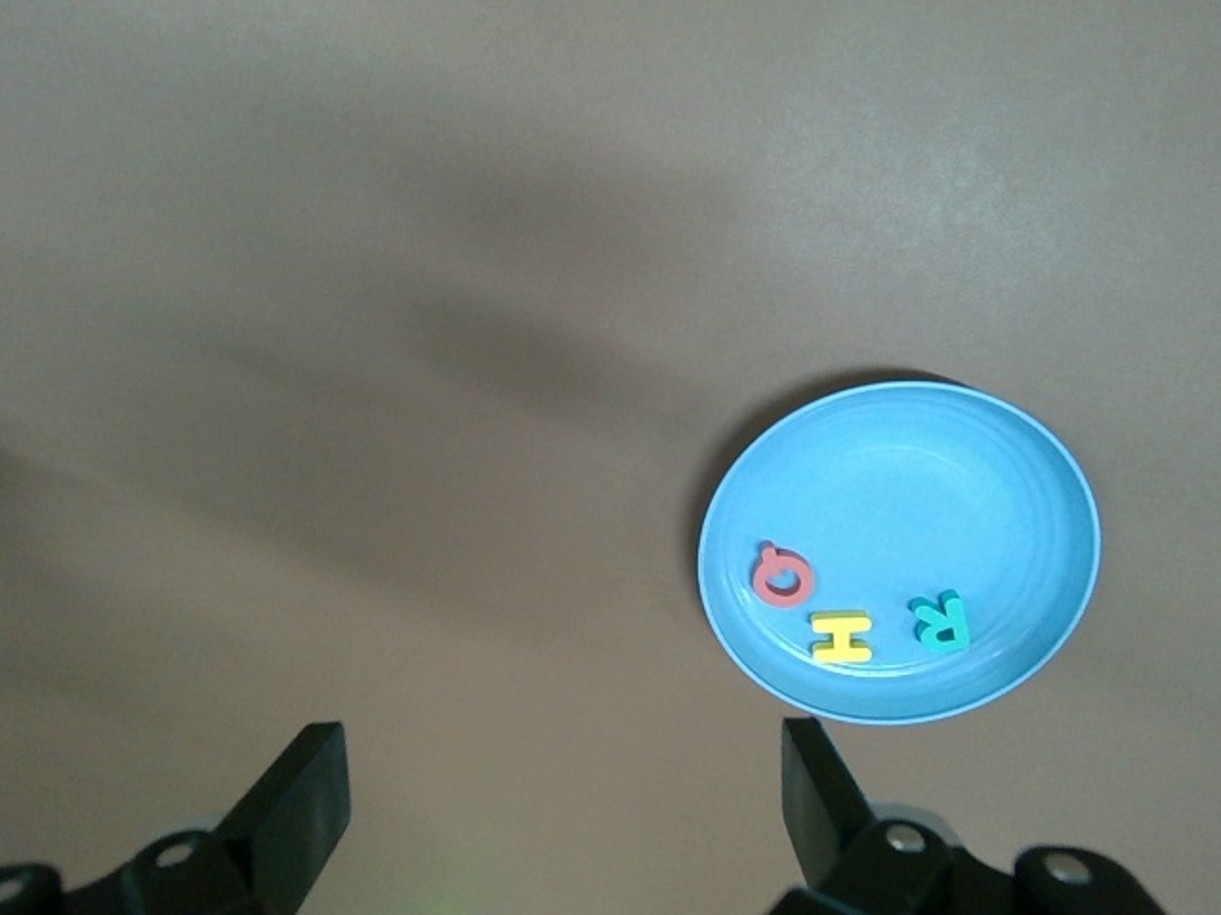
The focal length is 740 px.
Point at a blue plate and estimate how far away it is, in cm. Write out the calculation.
Pixel: (918, 513)
Edges: (699, 552), (1099, 552)
Span in pixels = 1099 - 699 = 400 px
Physical span ≈ 19.5 cm
Depth = focal length · physical span / span in pixels = 740 · 19.5 / 400 = 36.1 cm
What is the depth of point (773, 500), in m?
0.389
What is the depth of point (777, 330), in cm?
36.5
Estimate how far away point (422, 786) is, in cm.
50.0
